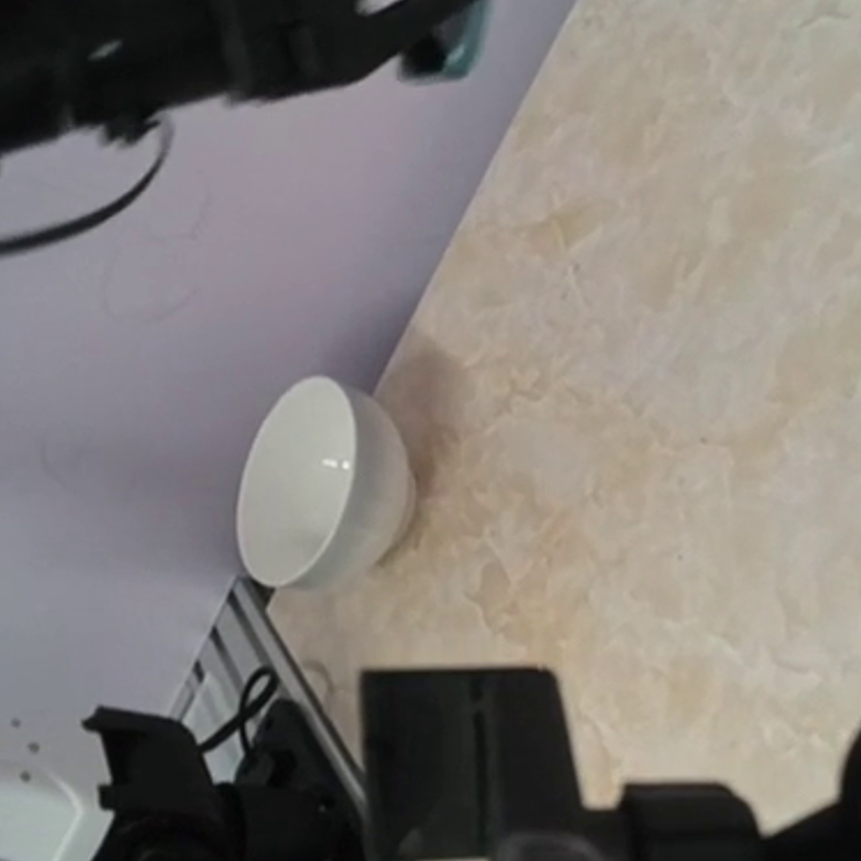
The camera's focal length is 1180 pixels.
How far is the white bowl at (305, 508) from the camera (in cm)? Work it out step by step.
Physical size ≈ 11.3 cm
Edge pixels: (326, 379), (326, 585)
Size in the image = 585 − 379 = 206 px
Depth = focal length × physical size ÷ size in the image = 1180 × 11.3 ÷ 206 = 64.7 cm
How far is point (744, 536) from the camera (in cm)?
46.5
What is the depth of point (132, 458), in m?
0.72
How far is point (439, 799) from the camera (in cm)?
13.2
